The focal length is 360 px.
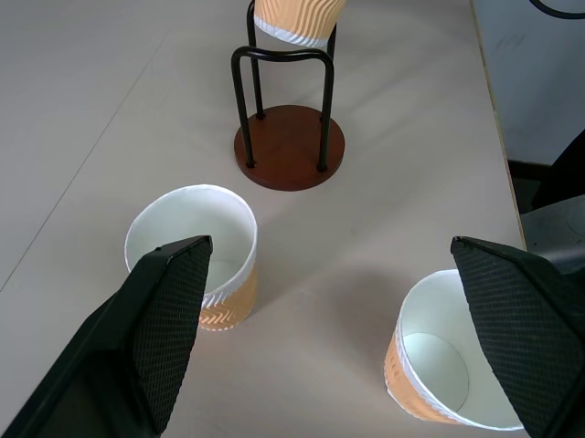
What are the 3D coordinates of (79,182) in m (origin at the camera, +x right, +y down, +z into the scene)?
(-0.197, -0.035, 0.329)

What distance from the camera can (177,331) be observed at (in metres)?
0.078

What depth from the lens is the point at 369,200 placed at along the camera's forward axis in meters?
0.315

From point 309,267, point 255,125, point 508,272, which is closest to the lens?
point 508,272

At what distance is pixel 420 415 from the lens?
199mm

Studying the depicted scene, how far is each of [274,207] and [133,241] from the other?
0.137 meters

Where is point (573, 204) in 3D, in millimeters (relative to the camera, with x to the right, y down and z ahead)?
(374, -21, 473)

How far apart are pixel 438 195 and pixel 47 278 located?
1.079 ft

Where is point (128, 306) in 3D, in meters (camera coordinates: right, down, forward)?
(-0.029, 0.015, 0.064)

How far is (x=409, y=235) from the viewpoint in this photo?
295mm

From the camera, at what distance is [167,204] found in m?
0.216

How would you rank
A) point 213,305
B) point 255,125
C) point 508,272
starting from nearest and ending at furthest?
point 508,272 → point 213,305 → point 255,125

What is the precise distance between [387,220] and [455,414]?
0.184 meters

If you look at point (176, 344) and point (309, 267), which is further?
point (309, 267)

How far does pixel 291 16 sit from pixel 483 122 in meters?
0.237

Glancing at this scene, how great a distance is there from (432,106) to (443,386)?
0.272 m

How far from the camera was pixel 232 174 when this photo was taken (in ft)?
1.081

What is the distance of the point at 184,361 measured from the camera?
0.083 meters

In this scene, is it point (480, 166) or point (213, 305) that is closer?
point (213, 305)

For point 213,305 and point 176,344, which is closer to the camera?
point 176,344

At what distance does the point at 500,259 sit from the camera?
3.16 inches

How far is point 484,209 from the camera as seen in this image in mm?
305

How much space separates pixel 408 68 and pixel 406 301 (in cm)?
32.1
